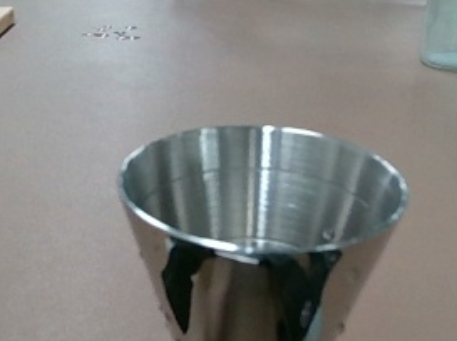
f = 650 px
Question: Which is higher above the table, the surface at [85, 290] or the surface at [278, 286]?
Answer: the surface at [278, 286]

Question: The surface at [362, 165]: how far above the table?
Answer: 4.4 inches

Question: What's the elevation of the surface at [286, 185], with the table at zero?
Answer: 4.1 inches

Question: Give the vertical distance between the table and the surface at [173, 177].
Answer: 4.3 inches

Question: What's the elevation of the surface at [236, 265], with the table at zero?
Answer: 4.4 inches

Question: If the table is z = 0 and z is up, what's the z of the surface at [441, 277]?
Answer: 0.0 inches

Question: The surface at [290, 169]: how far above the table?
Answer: 4.2 inches

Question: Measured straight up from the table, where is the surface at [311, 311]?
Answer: 4.0 inches

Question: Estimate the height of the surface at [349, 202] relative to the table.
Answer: 4.1 inches

